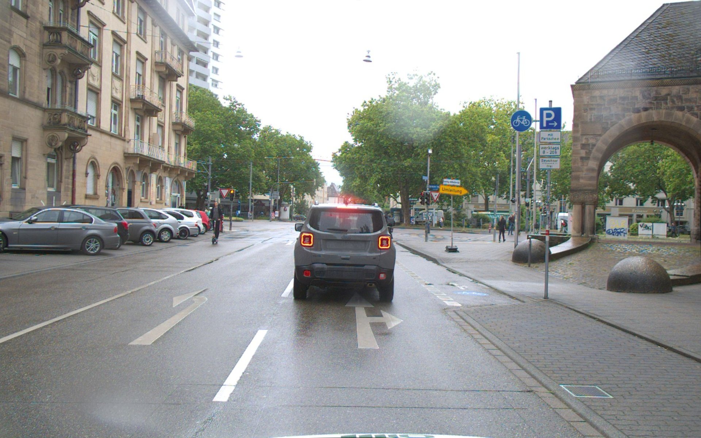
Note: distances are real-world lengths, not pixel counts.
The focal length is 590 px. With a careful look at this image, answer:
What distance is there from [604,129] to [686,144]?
631 cm

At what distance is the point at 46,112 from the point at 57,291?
64.8 feet

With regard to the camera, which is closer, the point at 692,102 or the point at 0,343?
the point at 0,343

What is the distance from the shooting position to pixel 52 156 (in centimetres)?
2983

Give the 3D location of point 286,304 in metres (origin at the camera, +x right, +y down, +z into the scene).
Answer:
(-1.15, 1.39, 9.70)

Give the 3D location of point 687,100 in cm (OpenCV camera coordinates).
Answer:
(1299, -429, 2311)

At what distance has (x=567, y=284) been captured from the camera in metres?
13.9

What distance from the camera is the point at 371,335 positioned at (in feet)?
24.6

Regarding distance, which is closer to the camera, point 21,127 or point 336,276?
point 336,276

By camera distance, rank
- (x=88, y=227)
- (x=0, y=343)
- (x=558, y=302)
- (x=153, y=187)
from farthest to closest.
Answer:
(x=153, y=187) > (x=88, y=227) > (x=558, y=302) > (x=0, y=343)

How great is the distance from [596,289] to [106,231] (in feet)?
49.1

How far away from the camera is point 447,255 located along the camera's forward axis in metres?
22.4

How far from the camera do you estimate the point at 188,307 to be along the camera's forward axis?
943 centimetres

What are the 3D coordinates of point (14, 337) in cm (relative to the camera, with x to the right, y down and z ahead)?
(-414, 141, 713)

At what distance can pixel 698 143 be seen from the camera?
83.1 feet

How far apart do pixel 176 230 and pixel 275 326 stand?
21546mm

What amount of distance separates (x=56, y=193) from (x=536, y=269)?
23.5 meters

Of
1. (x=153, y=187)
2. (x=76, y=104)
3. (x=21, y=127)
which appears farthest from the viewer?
(x=153, y=187)

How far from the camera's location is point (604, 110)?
79.8 feet

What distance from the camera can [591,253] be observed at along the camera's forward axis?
67.5 feet

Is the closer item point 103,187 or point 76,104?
point 76,104

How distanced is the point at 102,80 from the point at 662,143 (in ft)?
102

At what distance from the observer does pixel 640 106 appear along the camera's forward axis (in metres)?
23.8
